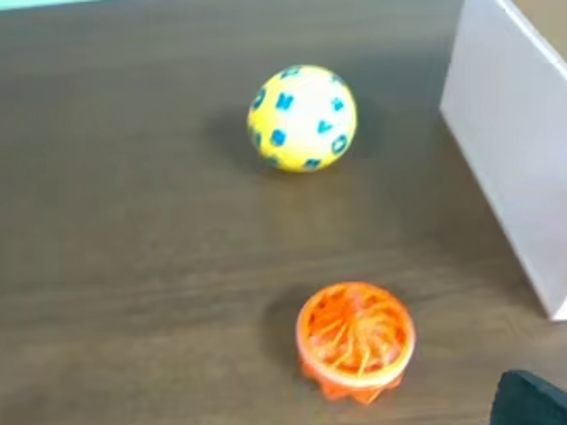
Hey, how wide's the orange ridged disc (cm)? Return JSON. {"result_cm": 5.1}
To pick up the yellow ball, how wide is it across (cm)? Return JSON. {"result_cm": 6.5}
Need the farther of the orange ridged disc and the yellow ball from the camera. Return JSON. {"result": "yellow ball"}
Between the orange ridged disc at (356, 326) and the yellow ball at (303, 115), how far is it (cm)? Return JSON. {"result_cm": 13.1}
